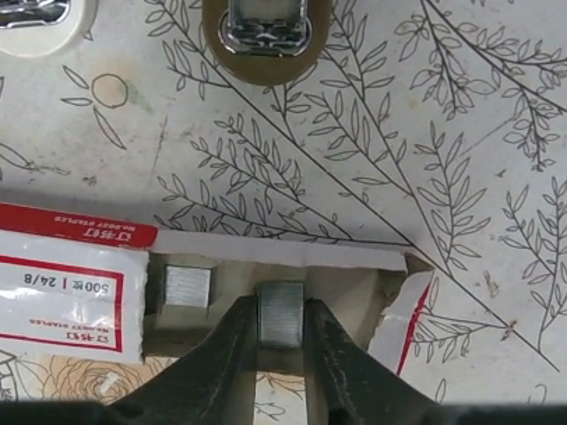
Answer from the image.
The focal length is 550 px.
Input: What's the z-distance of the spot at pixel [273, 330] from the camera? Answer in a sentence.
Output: Measured from the camera, the spot at pixel [273, 330] is 15cm away.
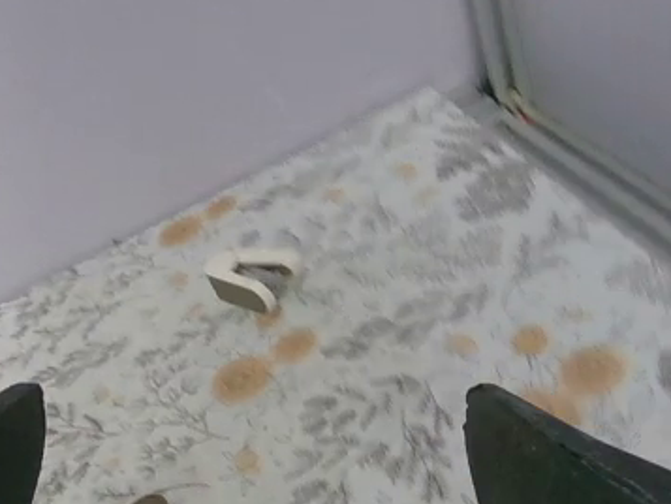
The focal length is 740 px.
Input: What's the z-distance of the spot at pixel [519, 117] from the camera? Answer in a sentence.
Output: Measured from the camera, the spot at pixel [519, 117] is 62cm away.
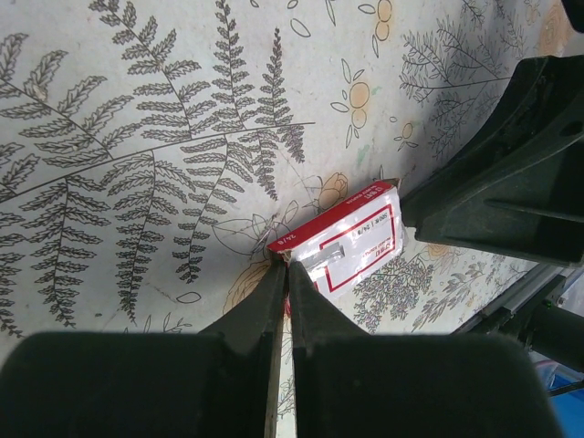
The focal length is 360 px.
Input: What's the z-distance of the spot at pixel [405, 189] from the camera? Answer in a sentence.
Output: Measured from the camera, the spot at pixel [405, 189] is 20cm away.
